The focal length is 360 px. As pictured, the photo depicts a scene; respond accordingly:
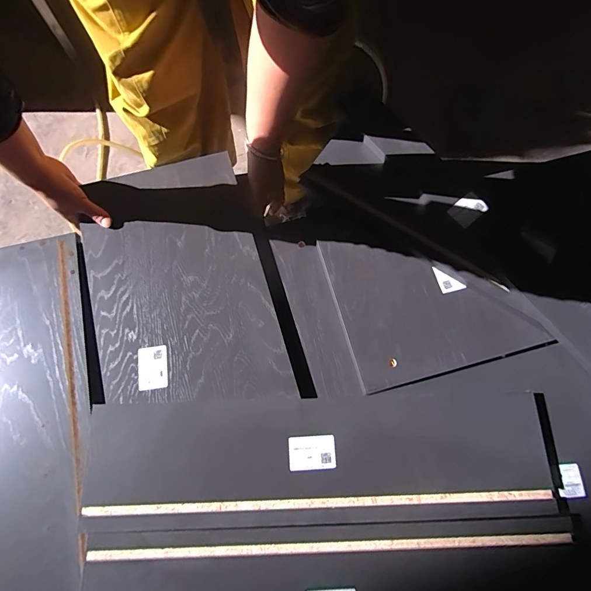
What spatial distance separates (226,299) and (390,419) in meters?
0.30

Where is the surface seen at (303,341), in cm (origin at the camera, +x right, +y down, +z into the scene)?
(1.3, 7.2, 56.2)

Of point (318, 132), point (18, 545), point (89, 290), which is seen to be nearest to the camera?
point (18, 545)

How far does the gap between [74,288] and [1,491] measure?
0.28 meters

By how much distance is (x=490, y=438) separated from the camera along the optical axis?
486mm

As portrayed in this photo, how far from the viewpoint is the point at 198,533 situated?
1.469 feet

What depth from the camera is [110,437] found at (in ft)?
1.59

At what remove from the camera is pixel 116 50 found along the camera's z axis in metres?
0.50

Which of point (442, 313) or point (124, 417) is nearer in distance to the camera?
point (124, 417)

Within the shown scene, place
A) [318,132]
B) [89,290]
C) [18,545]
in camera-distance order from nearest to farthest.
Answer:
[18,545] → [89,290] → [318,132]

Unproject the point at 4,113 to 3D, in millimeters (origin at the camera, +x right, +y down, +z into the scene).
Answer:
(-333, -209, 415)

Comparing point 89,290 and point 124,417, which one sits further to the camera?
point 89,290

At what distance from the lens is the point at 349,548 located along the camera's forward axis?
448mm

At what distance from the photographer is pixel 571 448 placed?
0.49 m

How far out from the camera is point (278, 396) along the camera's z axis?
51.5 centimetres

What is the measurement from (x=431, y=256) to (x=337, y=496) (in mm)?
379

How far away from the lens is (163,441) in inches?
19.07

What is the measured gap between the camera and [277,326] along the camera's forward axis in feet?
1.80

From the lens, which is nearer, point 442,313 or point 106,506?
point 106,506

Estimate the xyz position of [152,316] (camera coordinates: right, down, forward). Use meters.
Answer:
(-0.217, 0.032, 0.548)

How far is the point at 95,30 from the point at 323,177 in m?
0.38

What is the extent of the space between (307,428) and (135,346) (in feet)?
0.91

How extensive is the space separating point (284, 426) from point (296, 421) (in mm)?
17
